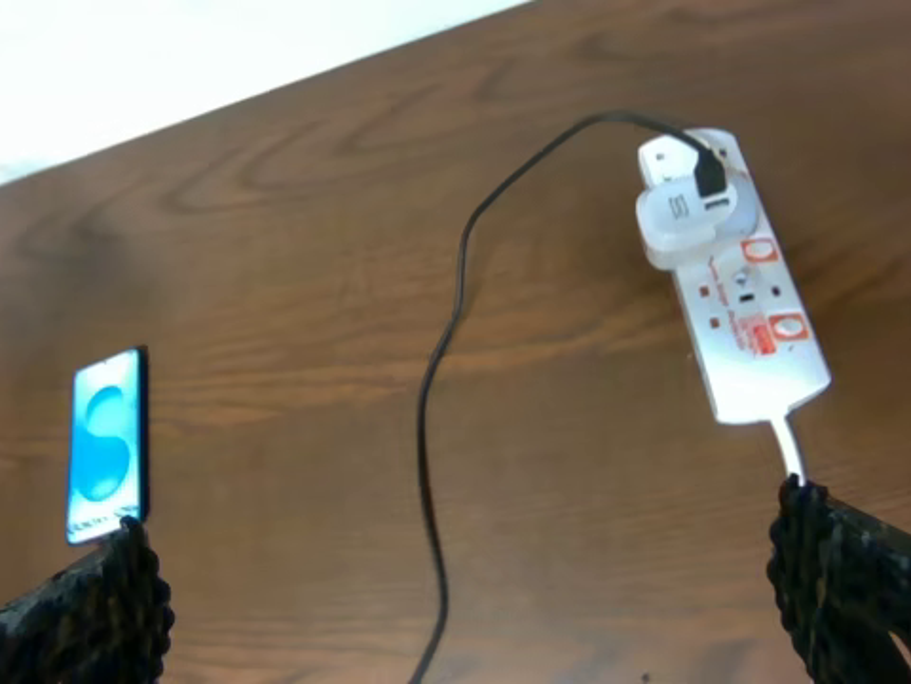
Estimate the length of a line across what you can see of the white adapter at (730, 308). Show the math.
Actual span ≈ 6.6 cm
Edge pixels: (690, 325), (792, 283)
Span in the image = √((792 - 690)² + (325 - 283)²) = 110 px
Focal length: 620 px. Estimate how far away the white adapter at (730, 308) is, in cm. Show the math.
Depth = focal length · actual span / span in the image = 620 · 6.6 / 110 = 37.2 cm
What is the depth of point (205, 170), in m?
0.614
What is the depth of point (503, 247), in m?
0.472
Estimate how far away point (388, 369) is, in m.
0.466
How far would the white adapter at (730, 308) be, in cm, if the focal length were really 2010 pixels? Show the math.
Depth = focal length · actual span / span in the image = 2010 · 6.6 / 110 = 120.6 cm
